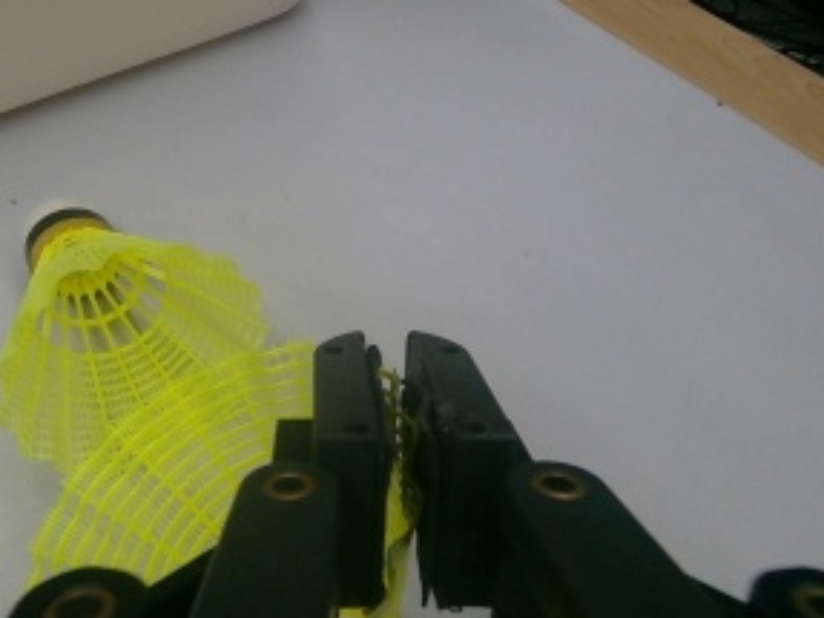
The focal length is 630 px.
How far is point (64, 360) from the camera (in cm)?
17.2
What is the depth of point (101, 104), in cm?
23.7
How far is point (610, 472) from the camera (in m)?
0.18
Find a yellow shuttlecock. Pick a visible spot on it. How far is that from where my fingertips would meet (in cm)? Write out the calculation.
Where the fingertips would meet: pixel (381, 381), depth ≈ 11.2 cm
Yellow shuttlecock: pixel (142, 309), depth ≈ 18.4 cm
Forward = object depth - fingertip depth = 18.4 - 11.2 = 7.2 cm
Right of the fingertips ≈ -6.5 cm
Down from the fingertips ≈ -1.7 cm
Distance = √(forward² + right² + down²) = √(7.2² + (-6.5)² + (-1.7)²) = 9.8 cm
